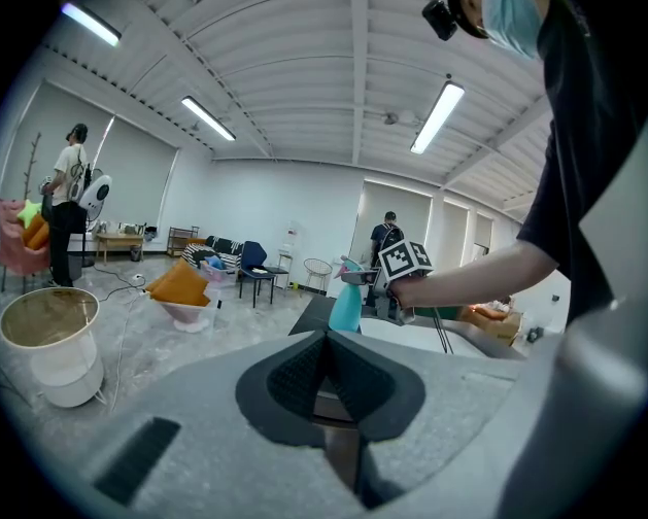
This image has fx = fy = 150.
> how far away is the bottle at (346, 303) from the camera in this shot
approximately 413 mm
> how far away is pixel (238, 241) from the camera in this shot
approximately 3384 mm
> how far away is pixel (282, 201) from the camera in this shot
approximately 3223 mm
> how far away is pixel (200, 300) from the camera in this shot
approximately 1277 mm
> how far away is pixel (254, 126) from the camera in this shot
approximately 2216 mm
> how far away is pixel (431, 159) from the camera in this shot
approximately 2184 mm
